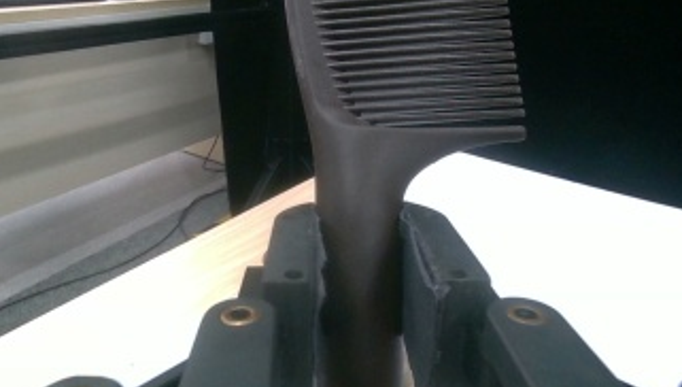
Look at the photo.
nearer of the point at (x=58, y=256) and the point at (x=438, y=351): The point at (x=438, y=351).
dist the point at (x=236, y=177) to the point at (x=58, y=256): 0.6 m.
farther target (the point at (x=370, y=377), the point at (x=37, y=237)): The point at (x=37, y=237).
